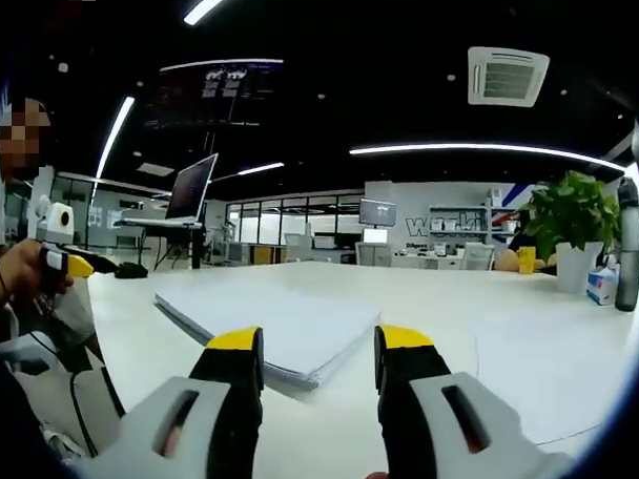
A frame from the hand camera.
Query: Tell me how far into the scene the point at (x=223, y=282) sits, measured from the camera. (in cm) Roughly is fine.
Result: 53 centimetres
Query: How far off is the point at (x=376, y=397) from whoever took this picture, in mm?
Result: 128 millimetres
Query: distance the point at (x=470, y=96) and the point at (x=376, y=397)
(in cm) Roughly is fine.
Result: 276 centimetres
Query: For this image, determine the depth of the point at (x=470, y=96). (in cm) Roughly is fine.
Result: 161 centimetres
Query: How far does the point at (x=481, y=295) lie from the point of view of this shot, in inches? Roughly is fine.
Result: 16 inches
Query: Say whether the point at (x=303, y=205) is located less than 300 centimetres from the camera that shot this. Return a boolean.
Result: False
